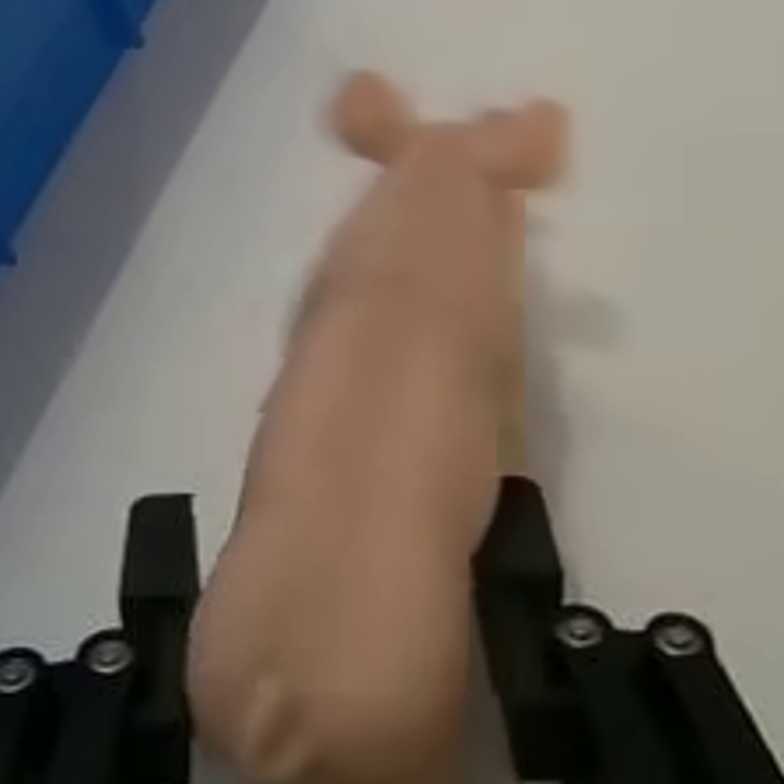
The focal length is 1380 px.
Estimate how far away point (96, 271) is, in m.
0.222
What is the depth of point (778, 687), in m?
0.173
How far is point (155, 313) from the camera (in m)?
0.216
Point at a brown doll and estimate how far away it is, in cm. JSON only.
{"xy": [327, 677], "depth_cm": 14.8}
